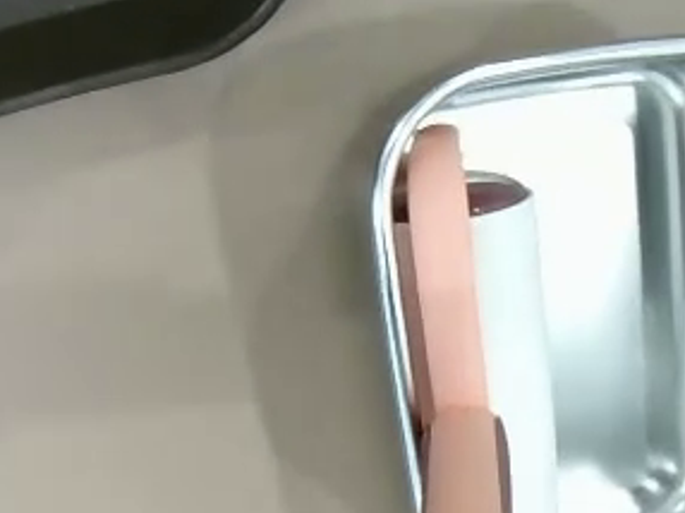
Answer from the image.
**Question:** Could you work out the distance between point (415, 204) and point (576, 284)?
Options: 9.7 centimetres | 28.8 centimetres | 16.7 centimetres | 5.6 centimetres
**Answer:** 9.7 centimetres

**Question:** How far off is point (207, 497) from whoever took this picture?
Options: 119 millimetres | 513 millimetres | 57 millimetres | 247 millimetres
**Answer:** 247 millimetres

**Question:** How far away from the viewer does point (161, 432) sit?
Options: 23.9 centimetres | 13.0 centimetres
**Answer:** 23.9 centimetres

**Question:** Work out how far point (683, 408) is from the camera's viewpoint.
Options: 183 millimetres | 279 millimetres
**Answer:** 279 millimetres

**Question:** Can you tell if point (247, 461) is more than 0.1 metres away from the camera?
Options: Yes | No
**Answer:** Yes

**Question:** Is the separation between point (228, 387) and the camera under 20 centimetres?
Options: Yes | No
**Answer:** No

